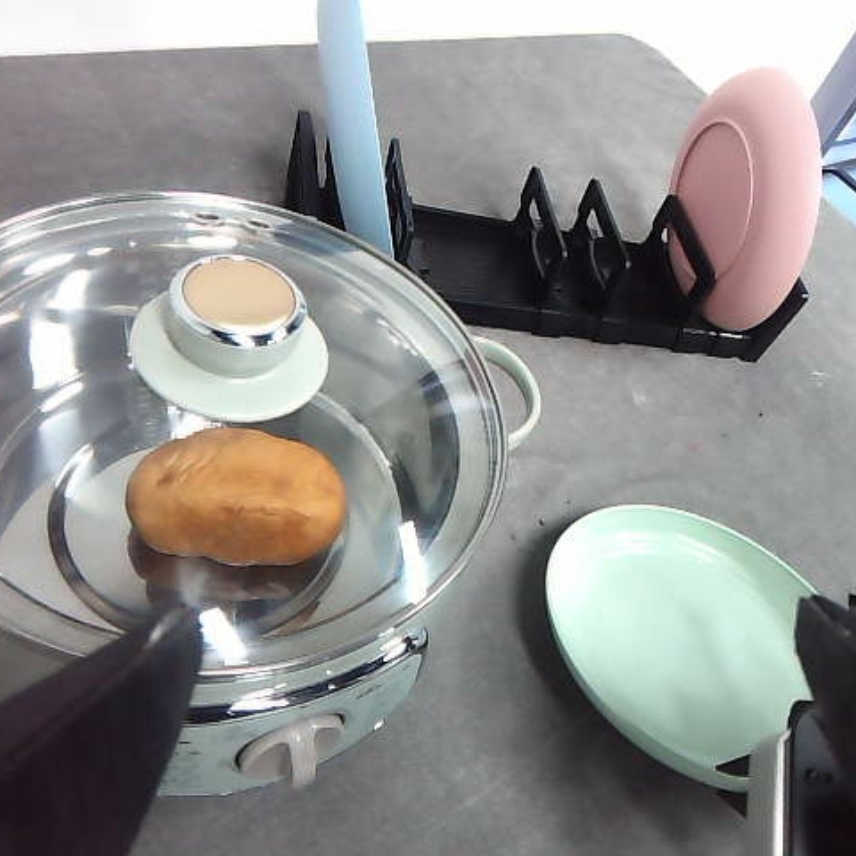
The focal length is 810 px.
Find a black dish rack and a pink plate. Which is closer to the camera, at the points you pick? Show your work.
Black dish rack: pixel (525, 268), depth ≈ 67.2 cm
Pink plate: pixel (748, 198), depth ≈ 58.9 cm
Depths: 58.9 < 67.2
Answer: pink plate
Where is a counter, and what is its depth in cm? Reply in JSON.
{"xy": [667, 430], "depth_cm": 62.5}
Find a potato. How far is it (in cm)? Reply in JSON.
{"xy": [236, 498], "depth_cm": 35.2}
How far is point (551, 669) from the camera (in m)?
0.461
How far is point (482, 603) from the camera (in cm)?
47.4
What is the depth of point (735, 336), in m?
0.688
